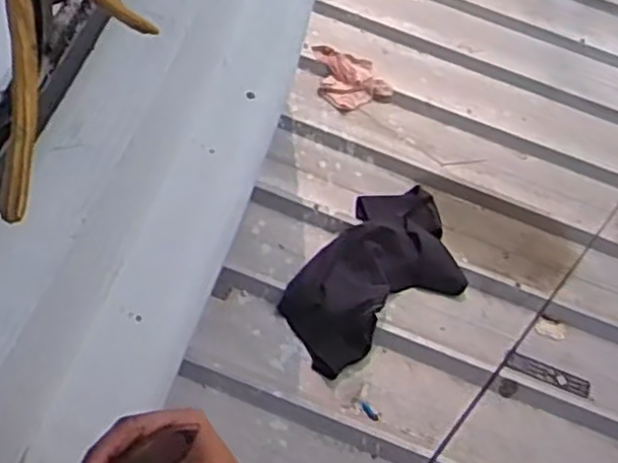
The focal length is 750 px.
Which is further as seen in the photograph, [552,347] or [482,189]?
[482,189]

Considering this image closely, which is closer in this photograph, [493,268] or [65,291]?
[65,291]

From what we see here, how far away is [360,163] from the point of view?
2100 mm

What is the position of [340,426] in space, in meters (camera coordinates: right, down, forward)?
(0.070, 0.442, 1.691)

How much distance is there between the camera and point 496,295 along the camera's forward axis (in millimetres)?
1959

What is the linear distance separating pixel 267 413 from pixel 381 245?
0.540 m

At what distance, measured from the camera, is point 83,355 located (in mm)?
650

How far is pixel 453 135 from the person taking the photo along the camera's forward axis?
7.298ft

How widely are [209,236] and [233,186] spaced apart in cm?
6.9

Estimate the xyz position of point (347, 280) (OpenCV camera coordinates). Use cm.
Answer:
(9.5, 12.3, 186.5)

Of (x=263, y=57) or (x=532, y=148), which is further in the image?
(x=532, y=148)

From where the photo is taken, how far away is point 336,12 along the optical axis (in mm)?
2424

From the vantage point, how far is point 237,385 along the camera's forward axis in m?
1.681

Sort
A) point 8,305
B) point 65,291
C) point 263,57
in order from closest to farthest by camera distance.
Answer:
point 8,305 < point 65,291 < point 263,57

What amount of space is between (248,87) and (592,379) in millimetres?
1447

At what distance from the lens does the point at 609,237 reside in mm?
2107

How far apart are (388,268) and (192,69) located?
1212mm

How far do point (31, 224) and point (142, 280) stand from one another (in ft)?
0.579

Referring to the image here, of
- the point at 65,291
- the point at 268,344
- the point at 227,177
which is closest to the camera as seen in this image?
the point at 65,291

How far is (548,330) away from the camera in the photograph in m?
1.964

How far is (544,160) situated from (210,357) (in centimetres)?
119.4

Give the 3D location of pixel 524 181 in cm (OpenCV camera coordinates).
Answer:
(62.4, -14.5, 217.5)

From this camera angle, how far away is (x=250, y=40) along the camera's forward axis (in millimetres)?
882
